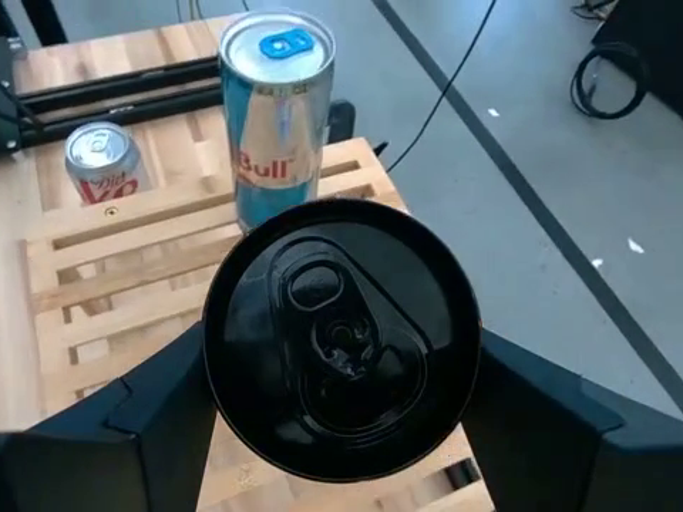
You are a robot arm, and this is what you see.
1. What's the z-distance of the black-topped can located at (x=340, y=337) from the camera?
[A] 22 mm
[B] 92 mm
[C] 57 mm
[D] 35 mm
[B]
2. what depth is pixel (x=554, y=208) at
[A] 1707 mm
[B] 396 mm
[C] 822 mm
[A]
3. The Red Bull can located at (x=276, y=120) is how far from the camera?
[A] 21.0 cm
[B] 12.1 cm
[A]
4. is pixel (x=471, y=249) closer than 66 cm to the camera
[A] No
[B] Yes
[A]
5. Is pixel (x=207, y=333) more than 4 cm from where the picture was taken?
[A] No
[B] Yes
[B]
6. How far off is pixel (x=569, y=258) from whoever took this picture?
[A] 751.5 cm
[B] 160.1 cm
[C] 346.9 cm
[B]
